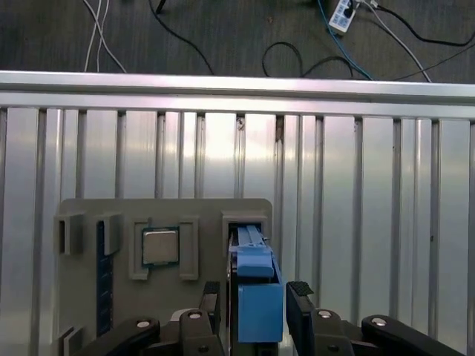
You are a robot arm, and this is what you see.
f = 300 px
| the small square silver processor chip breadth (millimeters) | 33 |
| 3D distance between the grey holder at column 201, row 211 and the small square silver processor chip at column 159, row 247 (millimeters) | 51 |
